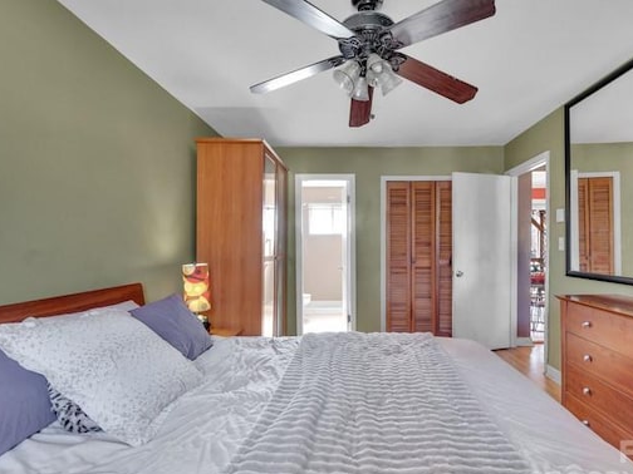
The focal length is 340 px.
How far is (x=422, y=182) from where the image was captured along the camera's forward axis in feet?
13.6

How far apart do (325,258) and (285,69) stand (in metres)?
4.39

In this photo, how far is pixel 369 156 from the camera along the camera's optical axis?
420cm

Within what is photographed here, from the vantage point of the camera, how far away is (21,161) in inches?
64.3

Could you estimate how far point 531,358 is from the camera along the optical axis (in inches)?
138

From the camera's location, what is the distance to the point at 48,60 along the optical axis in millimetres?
1785

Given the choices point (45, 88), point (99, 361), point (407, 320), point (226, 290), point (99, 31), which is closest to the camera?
point (99, 361)

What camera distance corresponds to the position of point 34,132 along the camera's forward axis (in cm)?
169

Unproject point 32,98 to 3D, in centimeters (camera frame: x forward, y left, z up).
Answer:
(169, 126, 62)

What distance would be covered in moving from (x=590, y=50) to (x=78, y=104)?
9.78ft

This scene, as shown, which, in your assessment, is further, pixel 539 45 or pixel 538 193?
pixel 538 193

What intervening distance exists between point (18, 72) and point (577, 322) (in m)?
3.17

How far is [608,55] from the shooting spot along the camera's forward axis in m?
2.05

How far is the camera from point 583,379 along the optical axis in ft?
6.16

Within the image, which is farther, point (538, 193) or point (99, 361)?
point (538, 193)

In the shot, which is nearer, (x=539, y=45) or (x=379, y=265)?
(x=539, y=45)

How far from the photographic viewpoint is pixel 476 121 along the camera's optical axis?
3.24m

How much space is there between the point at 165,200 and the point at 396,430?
7.89 feet

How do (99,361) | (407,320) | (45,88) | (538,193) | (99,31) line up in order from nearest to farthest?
(99,361), (45,88), (99,31), (407,320), (538,193)

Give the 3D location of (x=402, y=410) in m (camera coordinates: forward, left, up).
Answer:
(1.10, -0.29, -0.58)

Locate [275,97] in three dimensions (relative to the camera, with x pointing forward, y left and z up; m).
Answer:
(2.84, 0.31, 1.13)

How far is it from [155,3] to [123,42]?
483 millimetres

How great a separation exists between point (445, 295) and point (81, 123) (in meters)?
3.77
